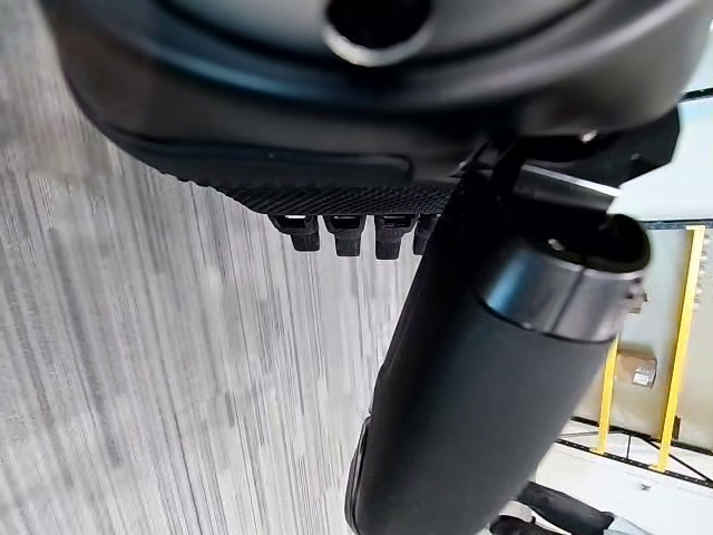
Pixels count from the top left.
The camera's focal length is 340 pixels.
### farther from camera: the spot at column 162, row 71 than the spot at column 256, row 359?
nope

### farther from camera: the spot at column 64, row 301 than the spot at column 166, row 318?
nope

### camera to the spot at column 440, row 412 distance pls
69 millimetres

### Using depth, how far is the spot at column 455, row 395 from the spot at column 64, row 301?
645 millimetres

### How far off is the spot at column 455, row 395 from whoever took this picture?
67 millimetres

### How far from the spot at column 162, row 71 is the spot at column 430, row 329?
59 millimetres

